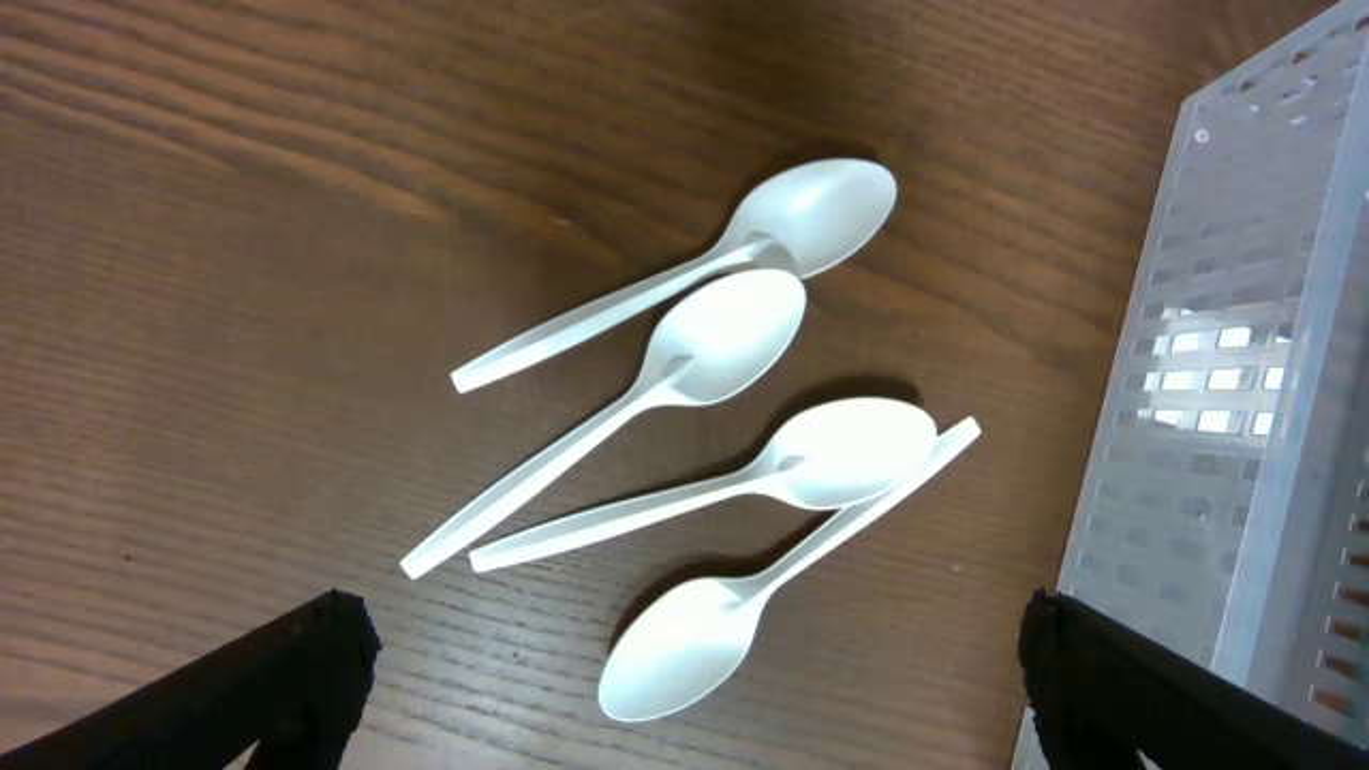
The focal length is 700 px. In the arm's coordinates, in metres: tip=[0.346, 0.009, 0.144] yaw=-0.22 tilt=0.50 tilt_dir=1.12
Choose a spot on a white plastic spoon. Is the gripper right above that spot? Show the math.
White plastic spoon: pixel (724, 332)
Spot straight below the gripper: (630, 492)
Gap right in the picture ≈ 0.031 m
Gap up in the picture ≈ 0.057 m
Picture right, in the arm's axes = (cos(yaw), sin(yaw)) = (cos(-0.22), sin(-0.22)) = (0.976, -0.218)
Picture up, in the arm's axes = (-sin(yaw), cos(yaw)) = (0.218, 0.976)
Move = gap right × picture right + gap up × picture up = 0.031 × (0.976, -0.218) + 0.057 × (0.218, 0.976) = (0.043, 0.049) m
New position = tip + move = (0.346, 0.009) + (0.043, 0.049) = (0.389, 0.058) m
Length of the move = √(0.043² + 0.049²) = 0.065 m
Lined up (within 0.02 m)? 0.065 ≥ 0.02, so no
